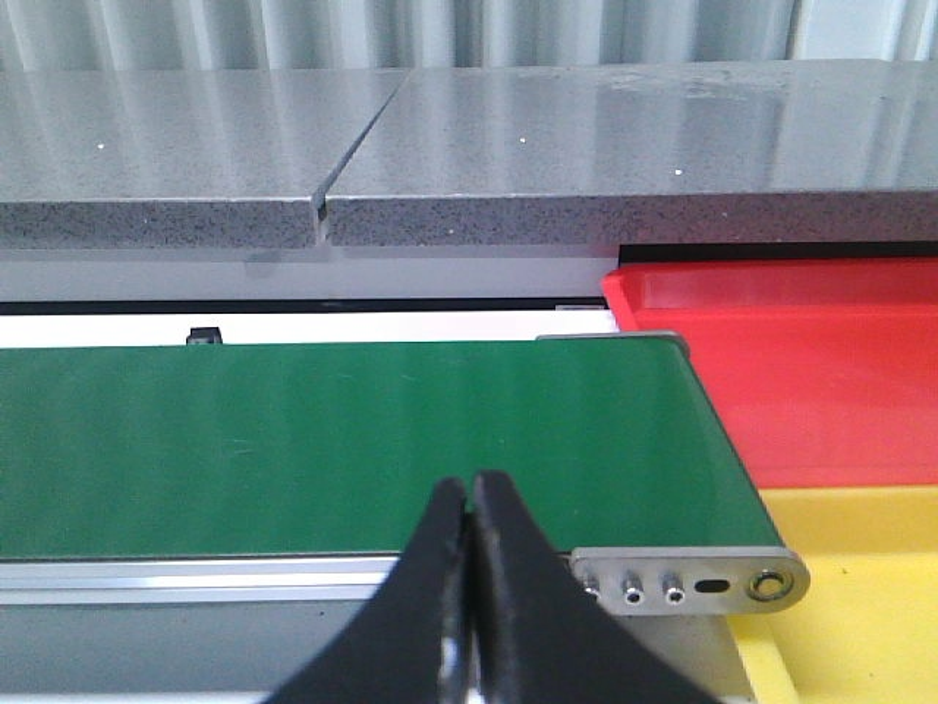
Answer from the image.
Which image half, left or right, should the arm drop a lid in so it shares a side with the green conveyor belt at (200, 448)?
Left.
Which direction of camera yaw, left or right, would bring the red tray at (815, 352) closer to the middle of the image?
Right.
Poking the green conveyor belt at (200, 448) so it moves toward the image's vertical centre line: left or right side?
Left.
